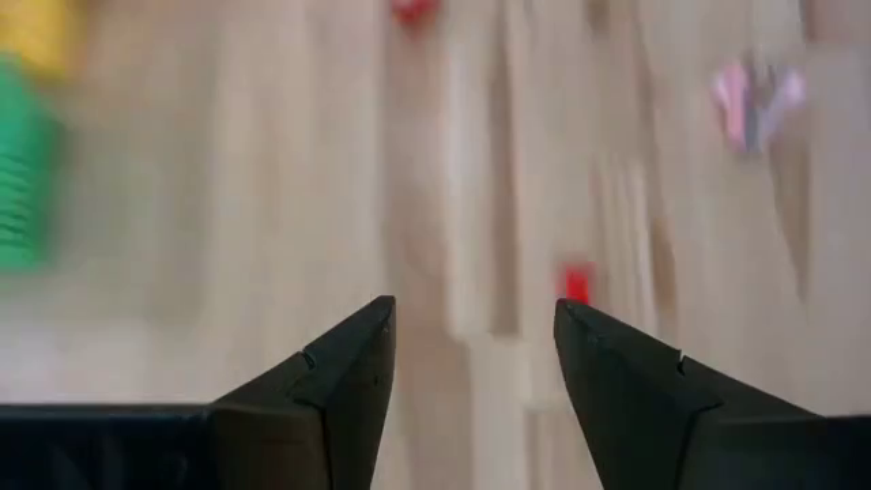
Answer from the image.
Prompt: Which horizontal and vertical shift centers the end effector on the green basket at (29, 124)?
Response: 0.227 m left, then 0.038 m up.

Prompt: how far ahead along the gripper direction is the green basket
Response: ~0.142 m.

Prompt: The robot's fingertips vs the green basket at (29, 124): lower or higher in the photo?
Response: Lower.

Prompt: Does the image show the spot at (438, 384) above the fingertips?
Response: No.

